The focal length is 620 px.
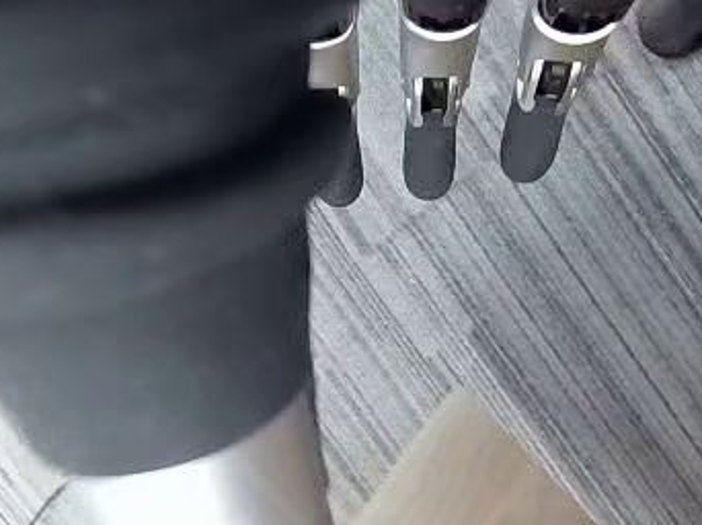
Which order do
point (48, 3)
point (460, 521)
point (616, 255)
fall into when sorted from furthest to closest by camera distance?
point (616, 255)
point (460, 521)
point (48, 3)

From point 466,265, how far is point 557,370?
0.466ft

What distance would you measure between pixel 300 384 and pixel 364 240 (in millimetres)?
622

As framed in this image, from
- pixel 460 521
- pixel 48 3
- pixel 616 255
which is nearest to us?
pixel 48 3

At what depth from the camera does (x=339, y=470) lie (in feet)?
2.504

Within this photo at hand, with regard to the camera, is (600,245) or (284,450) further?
(600,245)

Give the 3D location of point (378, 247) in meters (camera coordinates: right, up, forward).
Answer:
(0.030, 0.015, 0.680)

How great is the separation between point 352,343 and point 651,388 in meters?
0.320

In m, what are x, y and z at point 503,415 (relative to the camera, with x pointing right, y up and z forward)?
(0.166, -0.167, 0.660)

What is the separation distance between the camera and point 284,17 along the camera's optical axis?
0.052 meters

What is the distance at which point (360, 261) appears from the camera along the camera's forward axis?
0.691m

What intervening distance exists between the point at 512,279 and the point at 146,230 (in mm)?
606

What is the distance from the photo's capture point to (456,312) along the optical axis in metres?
0.657

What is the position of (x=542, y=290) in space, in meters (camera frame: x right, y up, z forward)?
(0.191, -0.029, 0.616)

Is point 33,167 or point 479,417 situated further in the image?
point 479,417

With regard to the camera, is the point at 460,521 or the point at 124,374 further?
the point at 460,521

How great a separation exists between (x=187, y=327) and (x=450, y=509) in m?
0.479

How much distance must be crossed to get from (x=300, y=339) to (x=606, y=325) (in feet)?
1.949

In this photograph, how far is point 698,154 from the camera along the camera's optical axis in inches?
21.24

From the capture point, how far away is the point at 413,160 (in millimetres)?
188

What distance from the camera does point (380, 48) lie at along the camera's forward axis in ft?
2.085

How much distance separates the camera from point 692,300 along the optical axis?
0.562 m

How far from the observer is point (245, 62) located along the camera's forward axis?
0.050 meters
